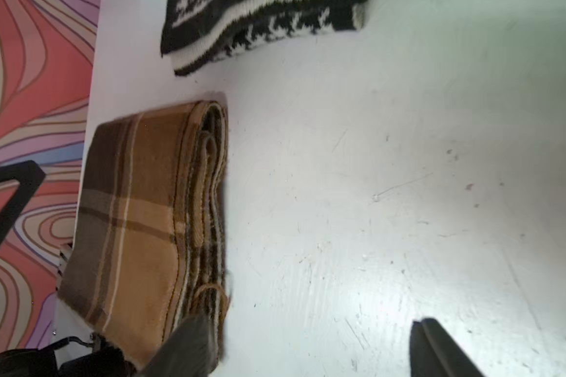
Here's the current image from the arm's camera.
To be in line with the brown scarf at (x=144, y=270), the fingertips should slide 0.17 m left.
Ignoring sideways offset, the brown scarf at (x=144, y=270) is ahead of the fingertips along the tool axis by 0.17 m.
